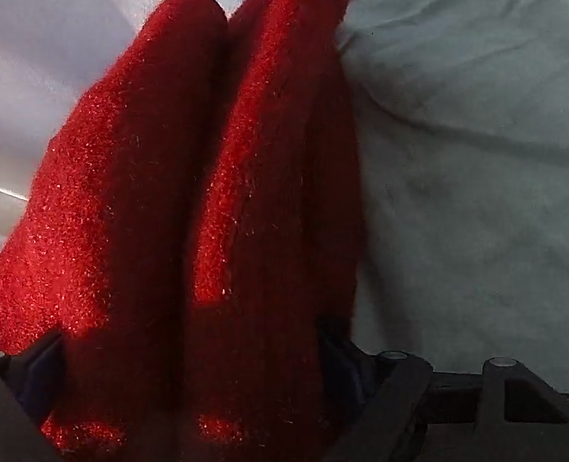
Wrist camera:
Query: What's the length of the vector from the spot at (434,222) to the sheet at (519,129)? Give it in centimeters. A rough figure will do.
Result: 4
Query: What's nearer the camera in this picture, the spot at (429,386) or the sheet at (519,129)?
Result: spot at (429,386)
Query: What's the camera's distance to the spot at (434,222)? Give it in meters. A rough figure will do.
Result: 0.14
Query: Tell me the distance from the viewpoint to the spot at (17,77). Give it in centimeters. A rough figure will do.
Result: 29
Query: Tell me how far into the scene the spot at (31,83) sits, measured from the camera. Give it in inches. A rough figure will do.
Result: 12
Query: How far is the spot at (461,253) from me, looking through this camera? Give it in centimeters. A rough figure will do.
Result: 13
